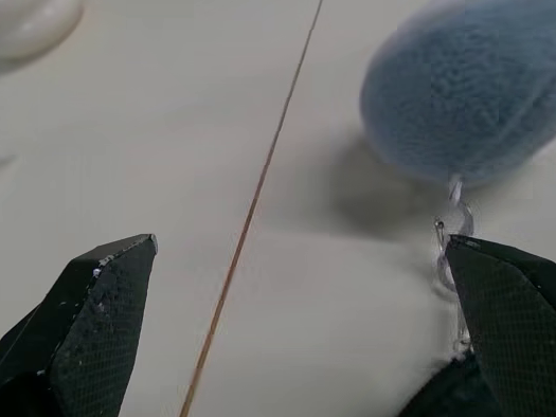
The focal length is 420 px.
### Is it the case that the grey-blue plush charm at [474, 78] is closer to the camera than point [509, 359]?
No.

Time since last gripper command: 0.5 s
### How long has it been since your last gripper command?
It has been 0.5 seconds since my last gripper command.

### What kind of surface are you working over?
A pale, smooth, off-white surface

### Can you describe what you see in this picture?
Two dark gripper fingers reach over a pale surface with a thin brown line across it, with a fuzzy blue-grey object attached to a clear plastic clasp or chain on the right and part of a shiny, pale rounded object at the top left.

